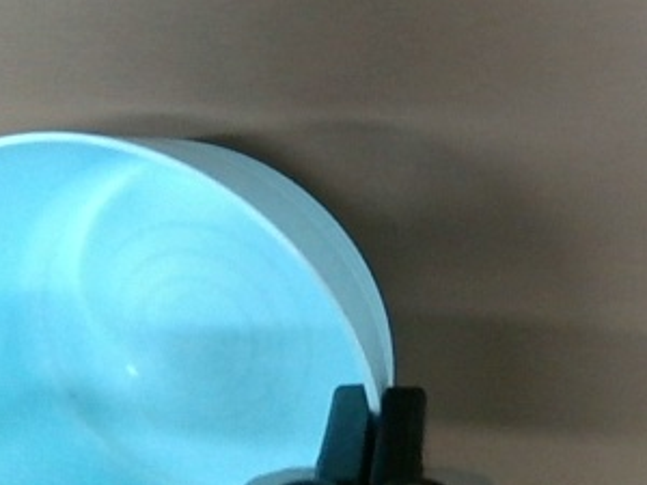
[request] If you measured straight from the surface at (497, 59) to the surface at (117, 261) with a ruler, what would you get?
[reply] 9.9 centimeters
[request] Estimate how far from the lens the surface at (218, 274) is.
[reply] 19.8 centimeters
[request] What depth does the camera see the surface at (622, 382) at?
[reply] 18.4 centimeters
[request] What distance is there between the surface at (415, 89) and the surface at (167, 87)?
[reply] 5.6 centimeters
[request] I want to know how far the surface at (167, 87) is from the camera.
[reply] 18.8 centimeters
